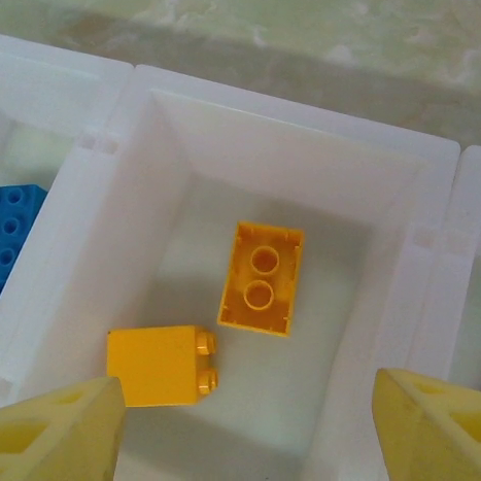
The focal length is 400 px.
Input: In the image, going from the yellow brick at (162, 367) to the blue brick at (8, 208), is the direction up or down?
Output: up
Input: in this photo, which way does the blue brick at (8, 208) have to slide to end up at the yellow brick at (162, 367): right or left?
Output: right
